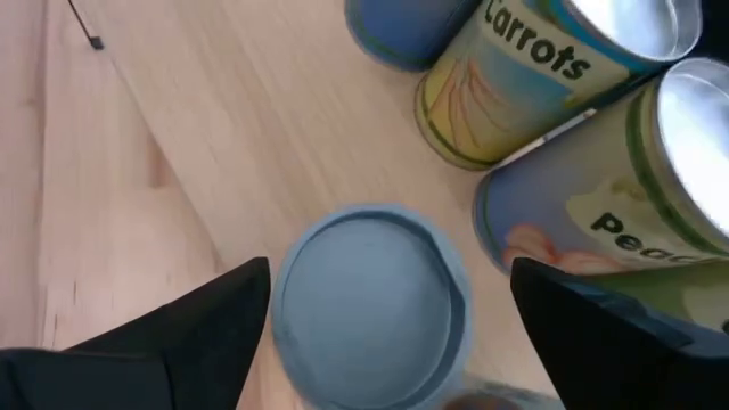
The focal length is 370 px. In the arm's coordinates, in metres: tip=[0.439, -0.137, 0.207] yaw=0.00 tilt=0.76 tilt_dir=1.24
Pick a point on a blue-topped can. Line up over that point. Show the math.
Blue-topped can: at (370, 306)
Spot straight below the gripper: (386, 274)
Error right in the picture ≈ -0.005 m
Error up in the picture ≈ -0.010 m
Picture right, in the arm's axes = (cos(yaw), sin(yaw)) = (cos(0.00), sin(0.00)) = (1.000, 0.000)
Picture up, in the arm's axes = (-sin(yaw), cos(yaw)) = (0.000, 1.000)
Move = error right × picture right + error up × picture up = -0.005 × (1.000, 0.000) + (-0.010) × (0.000, 1.000) = (-0.005, -0.010) m
Goal = tip + move = (0.439, -0.137) + (-0.005, -0.010) = (0.434, -0.147) m
Distance to move = √((-0.005)² + (-0.010)²) = 0.011 m
Lined up to begin with (within 0.02 m)? 0.011 < 0.02, so yes
